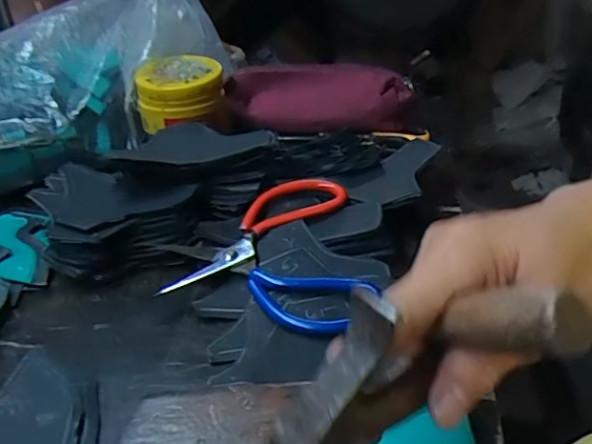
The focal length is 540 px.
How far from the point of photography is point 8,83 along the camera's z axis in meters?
0.581

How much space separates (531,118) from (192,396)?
194.5 centimetres

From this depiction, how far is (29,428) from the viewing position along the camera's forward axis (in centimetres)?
31.0

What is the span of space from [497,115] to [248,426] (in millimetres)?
1902

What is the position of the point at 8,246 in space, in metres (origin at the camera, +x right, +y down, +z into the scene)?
(-0.248, 0.021, 0.469)

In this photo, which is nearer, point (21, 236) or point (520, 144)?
point (21, 236)

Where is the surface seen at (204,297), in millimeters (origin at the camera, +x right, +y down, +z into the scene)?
(-68, 56, 406)

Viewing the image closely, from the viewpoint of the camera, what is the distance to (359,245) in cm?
43.1

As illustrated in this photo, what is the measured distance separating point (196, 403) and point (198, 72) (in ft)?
1.309

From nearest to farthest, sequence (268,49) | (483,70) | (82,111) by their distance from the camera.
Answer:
(82,111) → (483,70) → (268,49)

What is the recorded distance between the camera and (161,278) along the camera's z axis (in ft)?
1.457

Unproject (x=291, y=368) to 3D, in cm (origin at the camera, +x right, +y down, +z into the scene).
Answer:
(-0.3, 9.1, 33.8)

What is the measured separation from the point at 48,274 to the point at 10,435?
16.2 centimetres

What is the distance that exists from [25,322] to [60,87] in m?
0.298

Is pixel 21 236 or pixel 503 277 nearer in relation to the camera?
pixel 503 277

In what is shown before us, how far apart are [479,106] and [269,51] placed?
0.937 m

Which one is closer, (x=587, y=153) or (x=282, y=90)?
(x=282, y=90)

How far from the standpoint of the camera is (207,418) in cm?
29.9

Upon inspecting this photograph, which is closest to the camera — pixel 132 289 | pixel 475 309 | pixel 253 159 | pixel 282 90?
pixel 475 309

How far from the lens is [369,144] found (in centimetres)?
61.7

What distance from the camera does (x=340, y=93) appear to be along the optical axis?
0.639 m

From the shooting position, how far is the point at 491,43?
6.014ft

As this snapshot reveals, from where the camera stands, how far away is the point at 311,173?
1.725 ft
